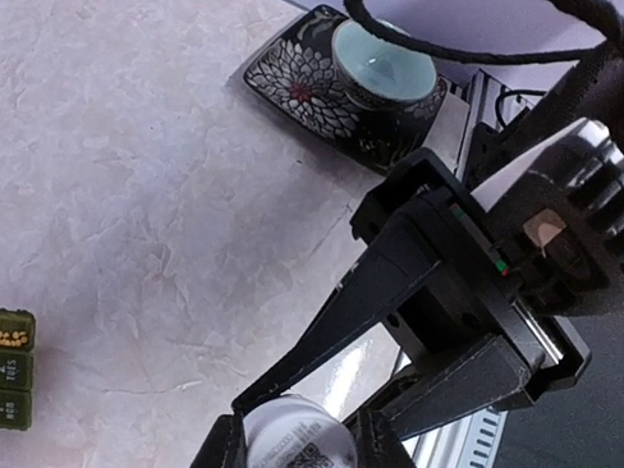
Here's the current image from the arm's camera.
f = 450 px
A straight line from the surface at (523, 243) to the surface at (510, 87) would be 24.0 inches long.
From the lens, the surface at (510, 87) is about 24.0 inches away.
The camera is separated from the surface at (188, 367) by 13.0 inches.
The depth of the surface at (310, 55) is 19.1 inches.
The camera is separated from the surface at (17, 229) by 12.8 inches.
Checking the surface at (523, 243) against the surface at (414, 93), the one with less depth is the surface at (523, 243).
From the surface at (17, 229) to the surface at (310, 55) it is 14.0 inches.
